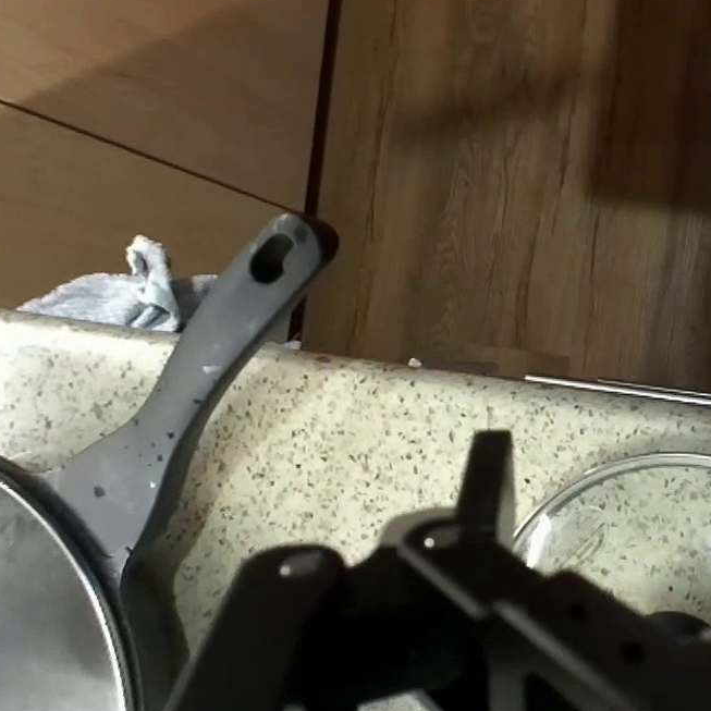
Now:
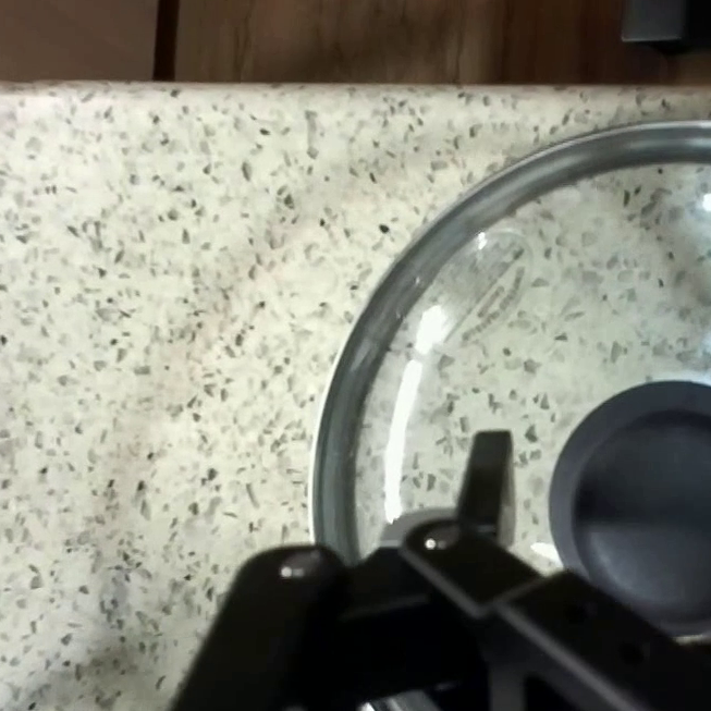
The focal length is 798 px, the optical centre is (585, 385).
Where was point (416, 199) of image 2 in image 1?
[546, 466]
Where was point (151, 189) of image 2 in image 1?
[397, 440]
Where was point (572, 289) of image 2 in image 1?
[631, 530]
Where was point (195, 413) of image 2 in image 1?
hidden
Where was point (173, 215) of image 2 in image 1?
[408, 456]
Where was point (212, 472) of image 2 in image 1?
hidden
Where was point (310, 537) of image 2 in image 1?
hidden
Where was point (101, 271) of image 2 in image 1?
[366, 483]
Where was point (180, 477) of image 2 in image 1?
hidden
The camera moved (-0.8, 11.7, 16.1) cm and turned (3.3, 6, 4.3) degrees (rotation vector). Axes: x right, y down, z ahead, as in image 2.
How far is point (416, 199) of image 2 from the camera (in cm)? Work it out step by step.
In image 1: (546, 466)
Lens distortion: small
Without the rotation = (546, 466) rotated by (-3.3, -6, -4.3) degrees = (469, 520)
Parallax in y = 520 - 199 = 321 px
Pixels from centre = 520 - 385 = 135 px
Depth = (focal length * move down - pixels from centre * move ahead) / parallax = (798 * 11.7 - 135 * 16.1) / 321 = (9336.6 - 2173.5) / 321 = 7163.1 / 321 = 22.3 cm
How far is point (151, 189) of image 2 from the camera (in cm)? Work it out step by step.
In image 1: (397, 440)
Lens distortion: small
Without the rotation = (397, 440) rotated by (-3.3, -6, -4.3) degrees = (311, 507)
Parallax in y = 507 - 189 = 318 px
Pixels from centre = 507 - 385 = 122 px
Depth = (focal length * move down - pixels from centre * move ahead) / parallax = (798 * 11.7 - 122 * 16.1) / 318 = (9336.6 - 1964.2) / 318 = 7372.4 / 318 = 23.2 cm
